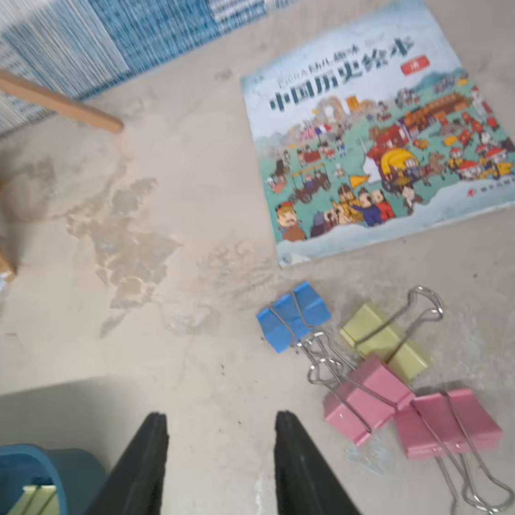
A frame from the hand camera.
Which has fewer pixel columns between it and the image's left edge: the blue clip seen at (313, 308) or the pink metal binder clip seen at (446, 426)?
The blue clip.

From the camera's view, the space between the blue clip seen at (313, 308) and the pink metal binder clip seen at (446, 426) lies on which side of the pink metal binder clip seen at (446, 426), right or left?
Left.

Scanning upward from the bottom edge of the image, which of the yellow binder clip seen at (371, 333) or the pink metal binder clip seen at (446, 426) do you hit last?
The yellow binder clip.

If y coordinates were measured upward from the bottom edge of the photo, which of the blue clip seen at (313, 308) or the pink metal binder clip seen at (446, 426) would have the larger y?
The blue clip.

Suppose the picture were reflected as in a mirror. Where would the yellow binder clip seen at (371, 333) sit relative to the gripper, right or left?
Left.

